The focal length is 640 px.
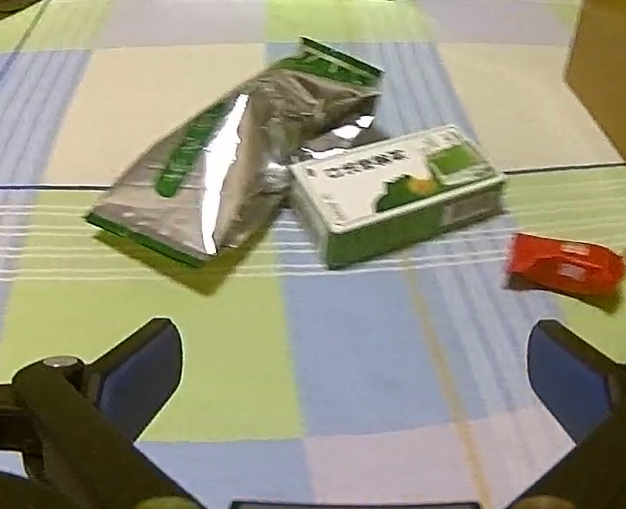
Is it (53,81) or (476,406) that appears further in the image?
(53,81)

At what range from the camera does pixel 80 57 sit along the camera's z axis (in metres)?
0.475

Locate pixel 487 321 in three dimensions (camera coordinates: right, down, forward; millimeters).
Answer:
(88, 35, 319)

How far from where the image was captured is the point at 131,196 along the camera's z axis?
337mm

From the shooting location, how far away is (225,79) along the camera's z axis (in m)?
0.461

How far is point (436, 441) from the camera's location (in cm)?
27.0

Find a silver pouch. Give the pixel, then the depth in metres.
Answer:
[231, 159], 0.339 metres

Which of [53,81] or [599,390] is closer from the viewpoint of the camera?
[599,390]

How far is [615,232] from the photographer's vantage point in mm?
368

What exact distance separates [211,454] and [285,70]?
0.225 metres

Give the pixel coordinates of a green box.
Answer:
(400, 195)

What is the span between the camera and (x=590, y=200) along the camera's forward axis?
387 mm

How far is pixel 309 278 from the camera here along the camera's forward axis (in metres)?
0.336

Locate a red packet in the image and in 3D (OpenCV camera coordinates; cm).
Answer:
(565, 263), at (13.1, 0.7, 31.9)

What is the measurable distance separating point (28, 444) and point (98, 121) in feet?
1.193

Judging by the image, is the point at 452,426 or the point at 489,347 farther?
the point at 489,347

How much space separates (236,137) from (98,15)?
0.280 meters

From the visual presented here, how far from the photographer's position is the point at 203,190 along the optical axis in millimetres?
331

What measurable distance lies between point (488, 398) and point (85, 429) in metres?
0.237

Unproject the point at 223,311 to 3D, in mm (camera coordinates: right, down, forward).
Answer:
(-44, 29, 318)
